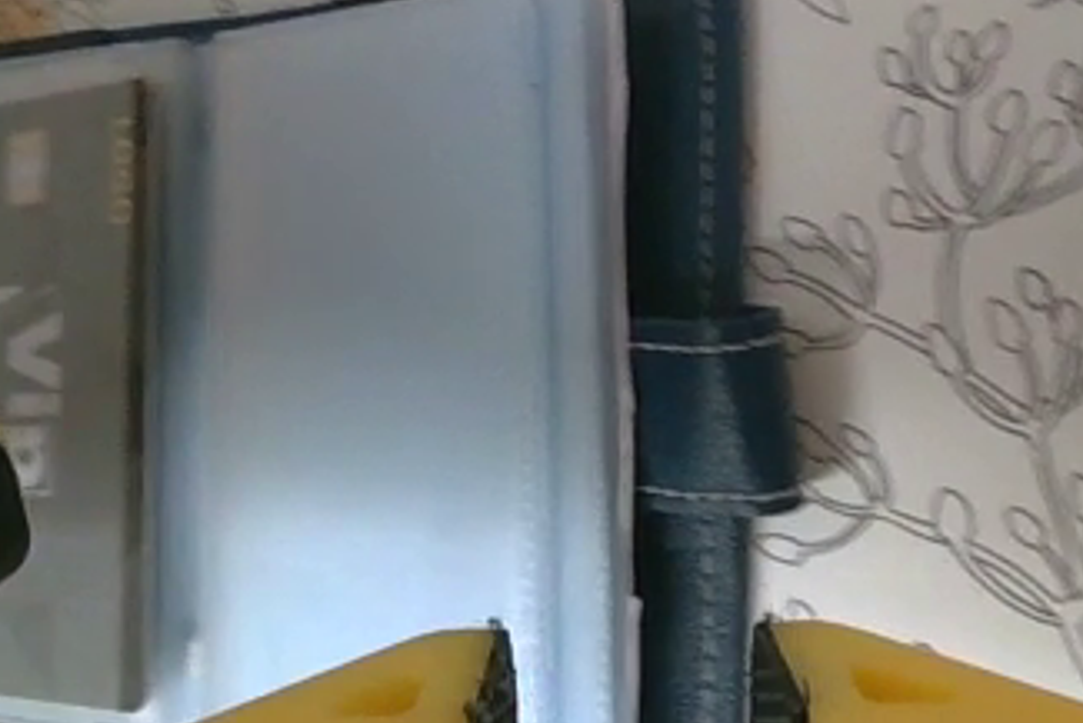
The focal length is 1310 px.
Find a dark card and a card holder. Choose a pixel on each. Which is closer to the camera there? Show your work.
Dark card: pixel (28, 254), depth: about 19.0 cm
Card holder: pixel (711, 371), depth: about 14.0 cm
Depths: 14.0 < 19.0
Closer: card holder
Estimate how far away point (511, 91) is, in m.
0.152
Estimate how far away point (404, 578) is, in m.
0.155
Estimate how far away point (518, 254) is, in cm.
14.9
